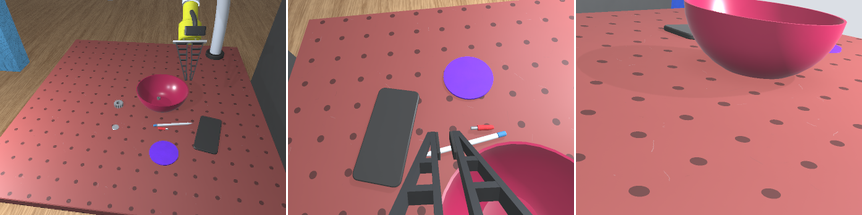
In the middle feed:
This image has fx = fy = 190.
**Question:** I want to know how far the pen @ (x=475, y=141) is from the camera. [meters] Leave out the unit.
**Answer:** 0.291

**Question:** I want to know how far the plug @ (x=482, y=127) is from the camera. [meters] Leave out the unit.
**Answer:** 0.298

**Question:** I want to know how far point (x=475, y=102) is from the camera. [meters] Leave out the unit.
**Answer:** 0.323

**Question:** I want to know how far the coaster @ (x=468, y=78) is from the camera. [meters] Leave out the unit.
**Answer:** 0.337

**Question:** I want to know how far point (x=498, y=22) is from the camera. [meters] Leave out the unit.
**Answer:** 0.388

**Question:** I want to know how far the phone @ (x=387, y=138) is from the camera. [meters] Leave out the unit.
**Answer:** 0.301

